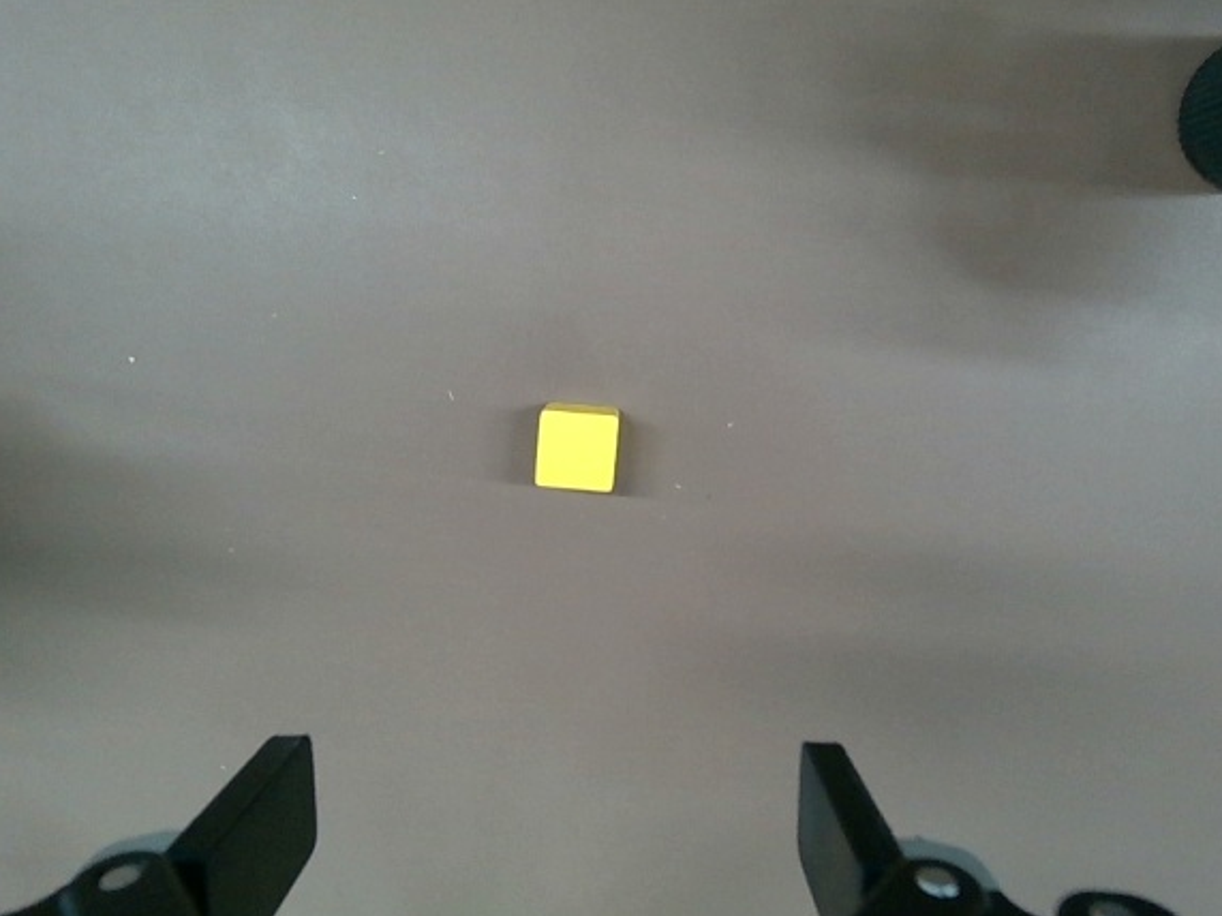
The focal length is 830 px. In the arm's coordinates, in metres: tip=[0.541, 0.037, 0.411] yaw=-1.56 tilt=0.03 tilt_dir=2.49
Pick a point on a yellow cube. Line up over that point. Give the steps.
Yellow cube: pixel (578, 435)
Where the gripper would land: (609, 472)
Gap right in the image ≈ -0.019 m
Gap up in the image ≈ 0.023 m
Image right, in the arm's axes = (cos(yaw), sin(yaw)) = (cos(-1.56), sin(-1.56)) = (0.011, -1.000)
Image up, in the arm's axes = (-sin(yaw), cos(yaw)) = (1.000, 0.011)
Move = gap right · image right + gap up · image up = -0.019 · (0.011, -1.000) + 0.023 · (1.000, 0.011) = (0.023, 0.019) m
Target = tip + move = (0.541, 0.037) + (0.023, 0.019) = (0.564, 0.056) m
Length of the move = √(0.023² + 0.019²) = 0.030 m
Lined up before the move (within 0.02 m)? 0.030 ≥ 0.02, so no
